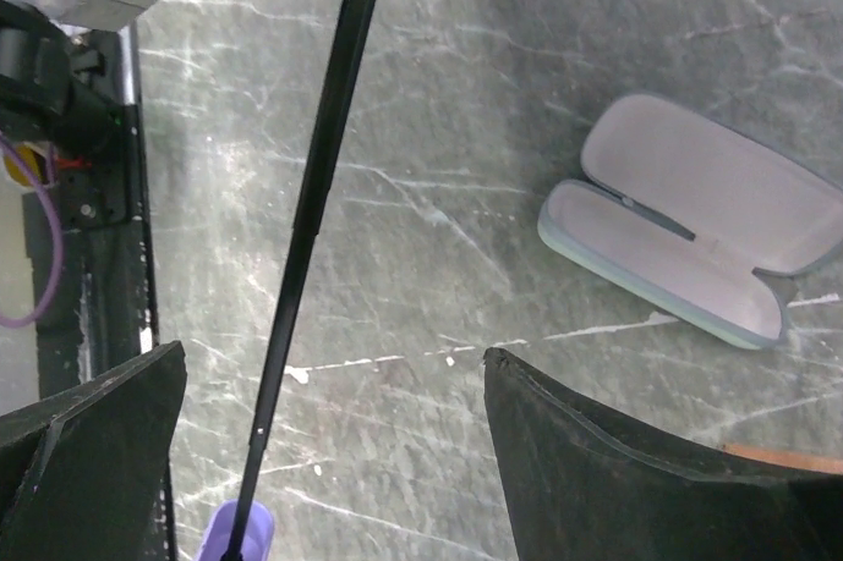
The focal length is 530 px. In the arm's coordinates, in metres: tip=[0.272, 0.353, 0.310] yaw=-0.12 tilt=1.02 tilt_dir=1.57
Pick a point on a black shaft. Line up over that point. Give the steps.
Black shaft: at (307, 225)
Spot straight below the gripper: (413, 362)
Gap right in the picture: about -0.005 m
Gap up in the picture: about 0.037 m
Picture right, in the arm's axes = (cos(yaw), sin(yaw)) = (cos(-0.12), sin(-0.12)) = (0.993, -0.120)
Picture up, in the arm's axes = (-sin(yaw), cos(yaw)) = (0.120, 0.993)
Move = gap right * picture right + gap up * picture up = -0.005 * (0.993, -0.120) + 0.037 * (0.120, 0.993) = (-0.001, 0.037) m
New position = tip + move = (0.272, 0.353) + (-0.001, 0.037) = (0.271, 0.390) m
Length of the move = sqrt((-0.001)^2 + 0.037^2) = 0.037 m
Already lined up (within 0.02 m)? 0.037 >= 0.02, so no
